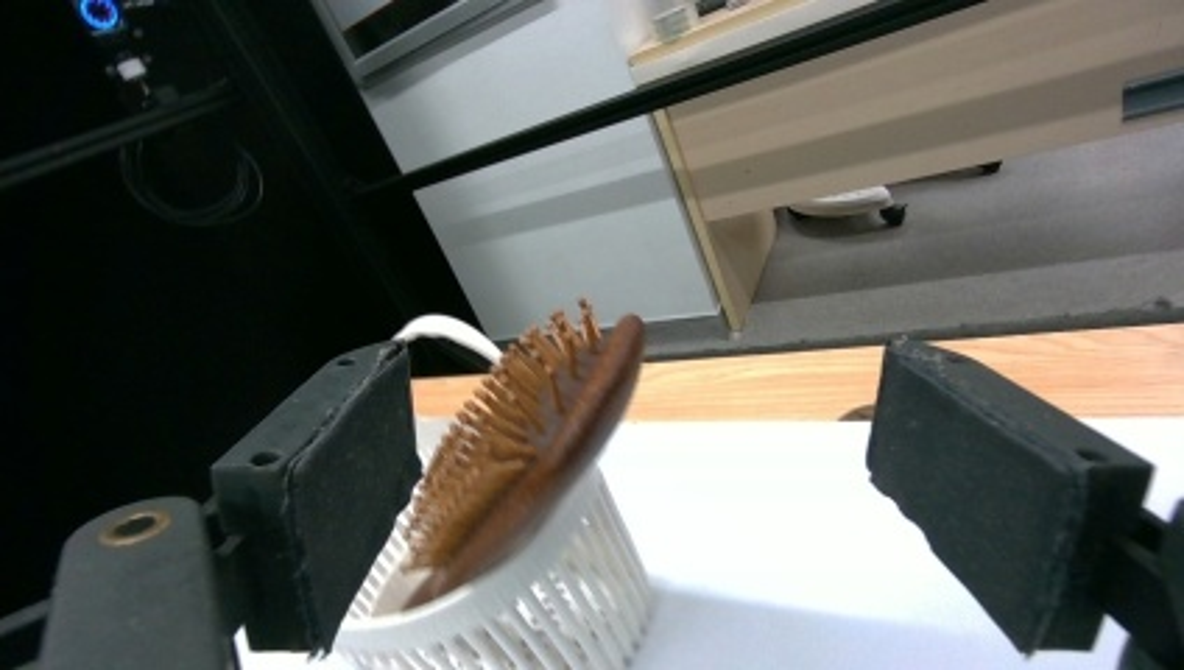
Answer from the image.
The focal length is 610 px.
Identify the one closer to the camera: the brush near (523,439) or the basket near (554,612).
brush

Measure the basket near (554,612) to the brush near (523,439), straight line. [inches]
3.7

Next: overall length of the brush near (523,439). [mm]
104

